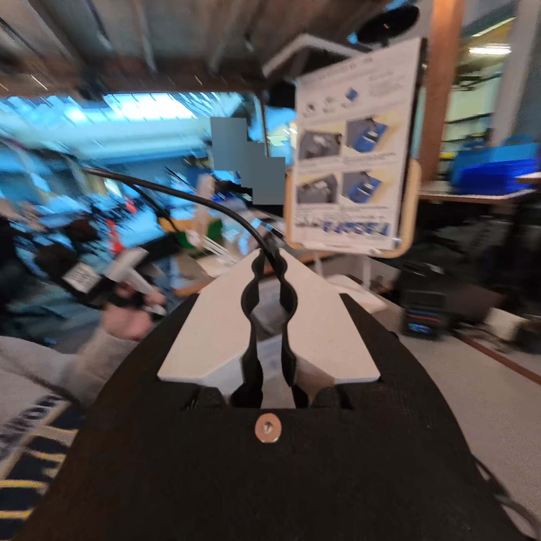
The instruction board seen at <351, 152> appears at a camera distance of 0.57 m.
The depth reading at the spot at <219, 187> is 2.96 m.
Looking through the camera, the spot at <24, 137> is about 4.20 m away.
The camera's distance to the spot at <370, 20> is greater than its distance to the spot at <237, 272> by 1.47 m.
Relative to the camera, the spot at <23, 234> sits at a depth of 2.52 m.
